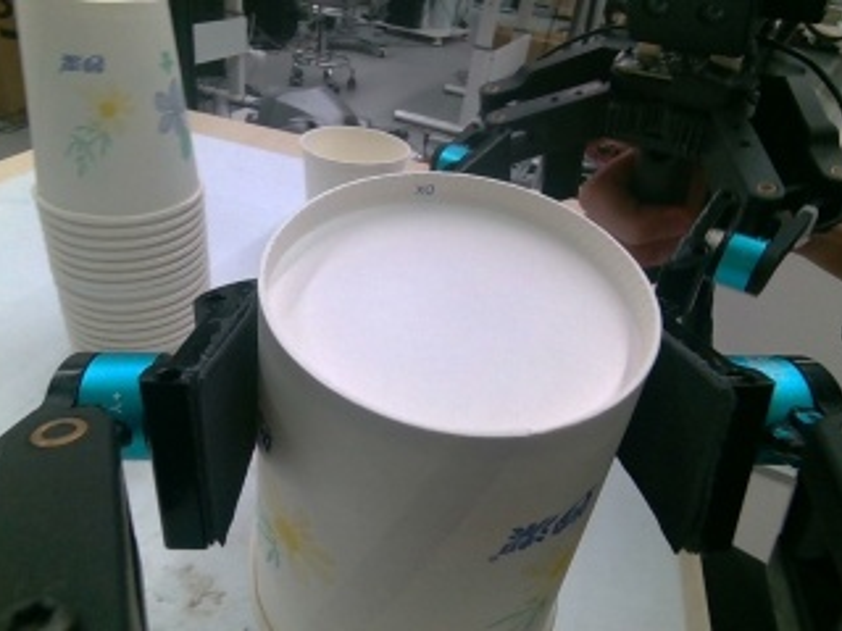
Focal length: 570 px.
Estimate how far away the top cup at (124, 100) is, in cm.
21.4
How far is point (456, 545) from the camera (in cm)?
6.8
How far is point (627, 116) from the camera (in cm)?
21.4
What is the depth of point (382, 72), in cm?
350.3
